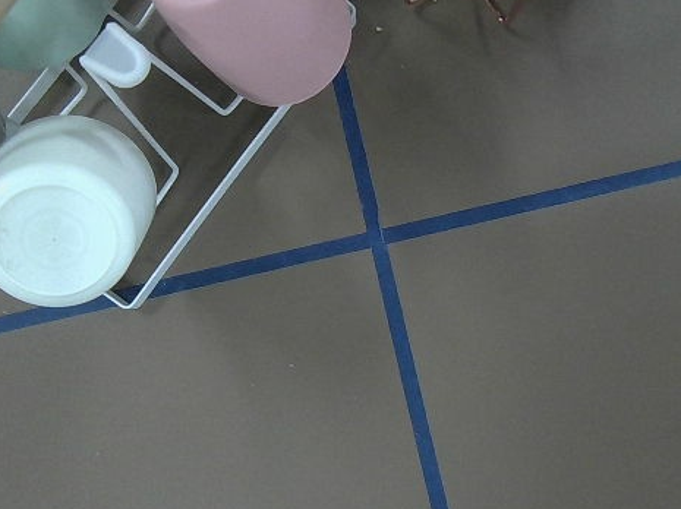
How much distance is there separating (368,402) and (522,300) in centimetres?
11.1

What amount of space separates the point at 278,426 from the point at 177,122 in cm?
19.6

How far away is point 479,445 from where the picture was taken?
0.403 meters

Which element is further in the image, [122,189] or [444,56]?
[444,56]

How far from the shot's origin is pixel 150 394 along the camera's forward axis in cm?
41.4

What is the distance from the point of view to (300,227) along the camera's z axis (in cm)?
41.7

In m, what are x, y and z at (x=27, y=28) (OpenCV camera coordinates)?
(-0.143, -0.104, 0.318)

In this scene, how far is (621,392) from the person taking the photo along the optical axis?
401 millimetres

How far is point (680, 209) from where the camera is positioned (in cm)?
40.7

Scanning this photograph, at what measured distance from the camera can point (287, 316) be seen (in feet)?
1.356

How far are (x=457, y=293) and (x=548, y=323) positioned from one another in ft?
0.189

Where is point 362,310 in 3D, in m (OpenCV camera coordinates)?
(0.013, 0.034, 0.411)

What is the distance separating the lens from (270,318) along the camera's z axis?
0.414 m

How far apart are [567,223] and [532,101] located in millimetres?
78

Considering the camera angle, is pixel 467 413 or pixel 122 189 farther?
pixel 467 413

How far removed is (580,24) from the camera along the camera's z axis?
41.8cm

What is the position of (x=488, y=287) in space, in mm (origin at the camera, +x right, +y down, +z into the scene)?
(90, 20, 409)

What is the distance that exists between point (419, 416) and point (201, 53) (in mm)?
238

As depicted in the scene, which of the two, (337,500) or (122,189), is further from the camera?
(337,500)

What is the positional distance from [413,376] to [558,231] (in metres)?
0.124

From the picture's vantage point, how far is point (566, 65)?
0.416 m
